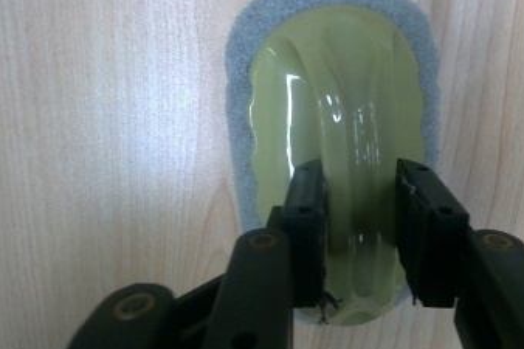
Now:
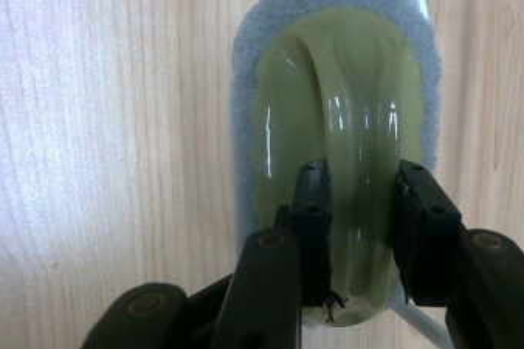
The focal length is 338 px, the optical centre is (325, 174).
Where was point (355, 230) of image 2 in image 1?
moved
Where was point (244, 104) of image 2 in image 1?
moved
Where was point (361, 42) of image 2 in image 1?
moved
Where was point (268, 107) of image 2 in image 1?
moved
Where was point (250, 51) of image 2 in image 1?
moved
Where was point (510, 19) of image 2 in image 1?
out of view
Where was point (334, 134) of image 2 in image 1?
moved
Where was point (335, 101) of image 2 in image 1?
moved
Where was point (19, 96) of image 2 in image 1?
out of view
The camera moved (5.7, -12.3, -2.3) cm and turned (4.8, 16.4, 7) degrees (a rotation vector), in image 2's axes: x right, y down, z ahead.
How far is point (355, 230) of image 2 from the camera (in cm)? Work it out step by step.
In image 1: it moved, so can't triangulate
Depth ~ 9.3 cm
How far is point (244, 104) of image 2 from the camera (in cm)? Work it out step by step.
In image 1: it moved, so can't triangulate
Depth ~ 10.1 cm
